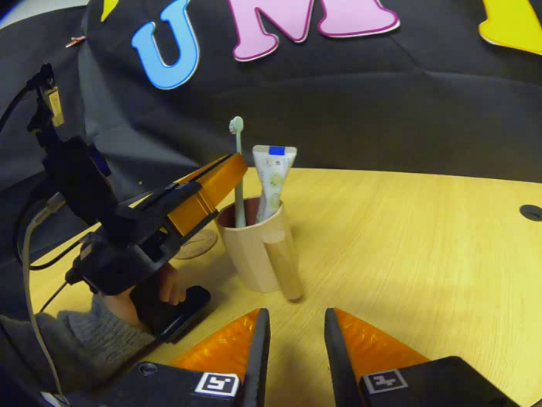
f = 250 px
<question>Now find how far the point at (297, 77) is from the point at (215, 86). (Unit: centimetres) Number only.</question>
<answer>24.0</answer>
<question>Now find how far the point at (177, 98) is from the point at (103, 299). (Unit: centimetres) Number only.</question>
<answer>69.9</answer>
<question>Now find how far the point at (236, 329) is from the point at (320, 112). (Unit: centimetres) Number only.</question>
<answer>48.4</answer>
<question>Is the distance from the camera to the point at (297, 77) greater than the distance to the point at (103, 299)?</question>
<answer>Yes.</answer>
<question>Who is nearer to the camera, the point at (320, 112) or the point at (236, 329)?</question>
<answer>point at (236, 329)</answer>
